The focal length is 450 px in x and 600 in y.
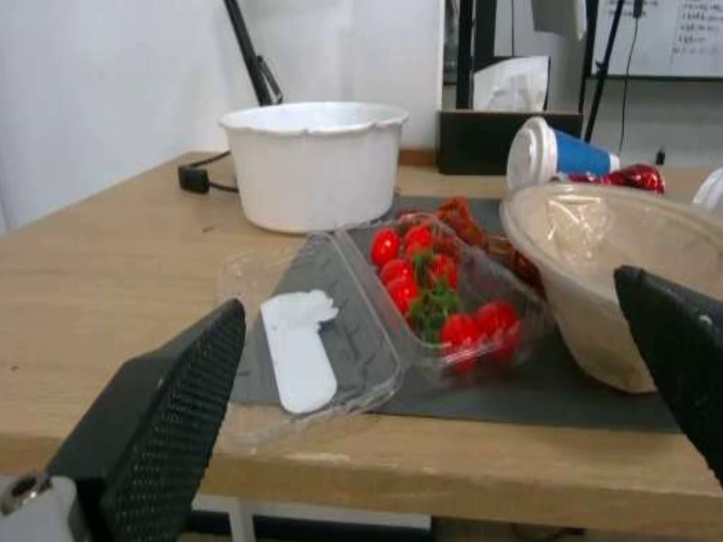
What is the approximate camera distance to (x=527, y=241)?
267 millimetres

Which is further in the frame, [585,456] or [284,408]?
[284,408]

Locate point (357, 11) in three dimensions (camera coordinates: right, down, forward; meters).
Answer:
(-0.003, -0.324, 0.746)

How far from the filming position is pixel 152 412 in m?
0.080

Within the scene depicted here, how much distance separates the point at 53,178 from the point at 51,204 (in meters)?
0.045

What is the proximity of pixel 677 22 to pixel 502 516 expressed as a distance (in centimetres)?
286.9

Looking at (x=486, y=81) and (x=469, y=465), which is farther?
(x=486, y=81)

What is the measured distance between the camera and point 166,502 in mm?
84

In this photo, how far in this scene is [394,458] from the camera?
0.769 ft

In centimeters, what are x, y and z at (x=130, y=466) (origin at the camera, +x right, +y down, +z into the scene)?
(-3.6, 2.3, 7.3)

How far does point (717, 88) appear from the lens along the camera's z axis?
2.583 meters

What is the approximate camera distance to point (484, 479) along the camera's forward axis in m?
0.223

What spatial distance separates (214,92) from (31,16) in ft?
1.180

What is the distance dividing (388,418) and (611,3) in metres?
2.708

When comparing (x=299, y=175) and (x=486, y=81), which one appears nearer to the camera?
(x=299, y=175)

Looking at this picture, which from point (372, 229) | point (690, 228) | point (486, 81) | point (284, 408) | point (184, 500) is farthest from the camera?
point (486, 81)

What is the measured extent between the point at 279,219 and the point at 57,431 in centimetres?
28.0

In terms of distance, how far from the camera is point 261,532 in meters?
1.146

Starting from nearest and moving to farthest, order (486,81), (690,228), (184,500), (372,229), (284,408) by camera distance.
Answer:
(184,500)
(284,408)
(690,228)
(372,229)
(486,81)

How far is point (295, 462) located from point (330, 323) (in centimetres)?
10.6

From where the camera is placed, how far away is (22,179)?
3.235 ft

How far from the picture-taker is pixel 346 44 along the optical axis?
0.813m

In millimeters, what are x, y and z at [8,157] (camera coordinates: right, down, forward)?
(-731, -178, 976)
